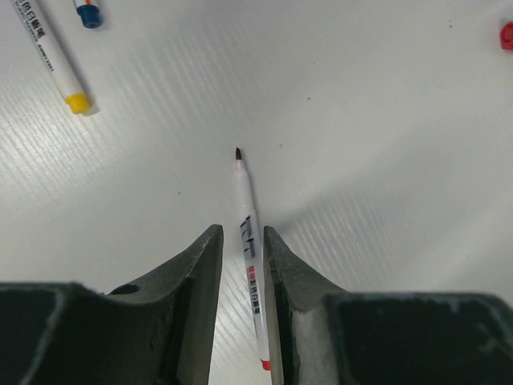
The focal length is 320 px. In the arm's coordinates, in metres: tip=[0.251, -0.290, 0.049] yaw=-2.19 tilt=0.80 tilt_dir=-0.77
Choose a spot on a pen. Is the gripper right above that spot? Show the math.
Pen: at (250, 230)
Spot straight below the gripper: (249, 222)
Offset right in the picture: about 0.000 m
Offset up in the picture: about -0.005 m
Picture right, in the arm's axes = (cos(yaw), sin(yaw)) = (cos(-2.19), sin(-2.19)) = (-0.580, -0.814)
Picture up, in the arm's axes = (-sin(yaw), cos(yaw)) = (0.814, -0.580)
Move = offset right * picture right + offset up * picture up = 0.000 * (-0.580, -0.814) + (-0.005) * (0.814, -0.580) = (-0.004, 0.003) m
Target = tip + move = (0.251, -0.290) + (-0.004, 0.003) = (0.247, -0.287) m
Length of the move = sqrt((-0.004)^2 + 0.003^2) = 0.005 m
Lined up (within 0.02 m)? 0.005 < 0.02, so yes
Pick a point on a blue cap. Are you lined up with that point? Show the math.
Blue cap: at (90, 14)
Spot straight below the gripper: (249, 222)
Offset right in the picture: about -0.081 m
Offset up in the picture: about 0.110 m
Picture right, in the arm's axes = (cos(yaw), sin(yaw)) = (cos(-2.19), sin(-2.19)) = (-0.580, -0.814)
Picture up, in the arm's axes = (-sin(yaw), cos(yaw)) = (0.814, -0.580)
Move = offset right * picture right + offset up * picture up = -0.081 * (-0.580, -0.814) + 0.110 * (0.814, -0.580) = (0.137, 0.002) m
Target = tip + move = (0.251, -0.290) + (0.137, 0.002) = (0.388, -0.288) m
Length of the move = sqrt(0.137^2 + 0.002^2) = 0.137 m
Lined up (within 0.02 m)? 0.137 >= 0.02, so no
